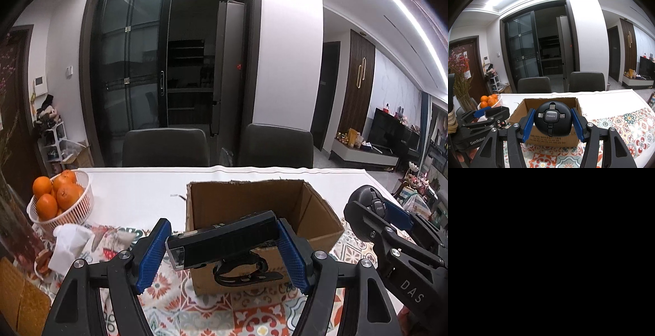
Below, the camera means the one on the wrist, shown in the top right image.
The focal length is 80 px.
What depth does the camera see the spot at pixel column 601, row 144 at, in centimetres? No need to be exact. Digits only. 22
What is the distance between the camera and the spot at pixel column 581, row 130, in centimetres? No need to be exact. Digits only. 7
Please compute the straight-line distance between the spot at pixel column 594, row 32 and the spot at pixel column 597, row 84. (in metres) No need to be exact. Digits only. 0.98
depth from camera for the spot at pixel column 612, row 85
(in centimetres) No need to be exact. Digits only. 209
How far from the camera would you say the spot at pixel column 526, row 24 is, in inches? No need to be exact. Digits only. 45
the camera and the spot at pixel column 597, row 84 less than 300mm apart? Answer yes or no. no
